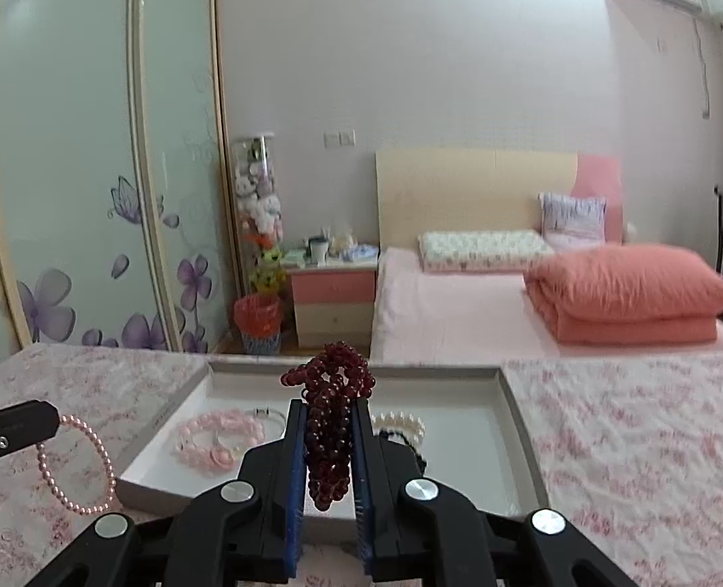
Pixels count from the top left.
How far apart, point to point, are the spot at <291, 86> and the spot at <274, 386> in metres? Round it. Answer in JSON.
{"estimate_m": 2.2}
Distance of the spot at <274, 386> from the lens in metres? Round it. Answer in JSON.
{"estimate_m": 0.4}
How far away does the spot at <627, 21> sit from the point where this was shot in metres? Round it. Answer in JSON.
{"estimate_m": 1.8}
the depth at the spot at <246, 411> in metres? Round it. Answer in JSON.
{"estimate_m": 0.4}
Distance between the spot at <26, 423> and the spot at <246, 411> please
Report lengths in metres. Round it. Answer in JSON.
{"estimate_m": 0.3}
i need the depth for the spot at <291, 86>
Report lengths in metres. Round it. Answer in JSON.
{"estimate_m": 2.2}
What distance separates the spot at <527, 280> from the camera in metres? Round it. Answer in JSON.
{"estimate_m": 1.6}
